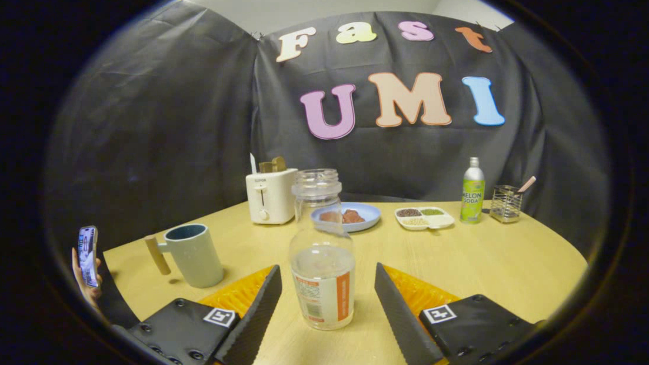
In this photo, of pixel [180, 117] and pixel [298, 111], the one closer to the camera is pixel [180, 117].
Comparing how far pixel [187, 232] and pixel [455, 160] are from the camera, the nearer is pixel [187, 232].
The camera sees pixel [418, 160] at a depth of 814 mm.
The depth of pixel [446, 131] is 734 mm.
